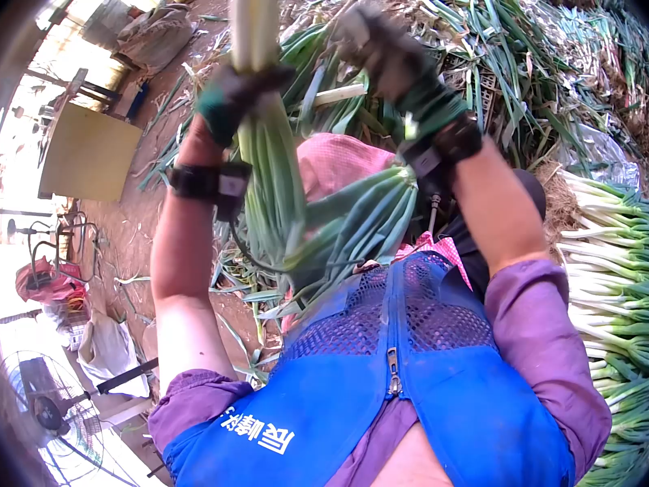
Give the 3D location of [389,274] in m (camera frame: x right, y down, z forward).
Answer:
(0.098, 0.047, 0.367)

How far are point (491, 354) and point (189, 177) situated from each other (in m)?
0.35

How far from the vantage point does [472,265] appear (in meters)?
0.42

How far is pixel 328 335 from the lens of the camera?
236 mm

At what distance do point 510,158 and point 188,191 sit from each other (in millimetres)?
1044

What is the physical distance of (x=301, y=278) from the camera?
41.1cm

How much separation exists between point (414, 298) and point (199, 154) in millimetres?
282

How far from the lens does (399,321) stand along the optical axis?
0.22m

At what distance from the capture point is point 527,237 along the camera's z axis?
8.46 inches

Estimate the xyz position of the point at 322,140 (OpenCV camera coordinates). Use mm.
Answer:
(-6, -194, 445)

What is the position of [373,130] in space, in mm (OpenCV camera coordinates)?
(131, -310, 628)

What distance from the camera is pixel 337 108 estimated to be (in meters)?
0.58

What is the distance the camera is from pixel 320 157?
43.6 centimetres

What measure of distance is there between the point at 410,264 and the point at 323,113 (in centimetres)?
44.7

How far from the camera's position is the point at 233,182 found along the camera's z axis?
254 millimetres

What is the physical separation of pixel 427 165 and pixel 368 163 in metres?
0.27

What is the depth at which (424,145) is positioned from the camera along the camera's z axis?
22.1cm
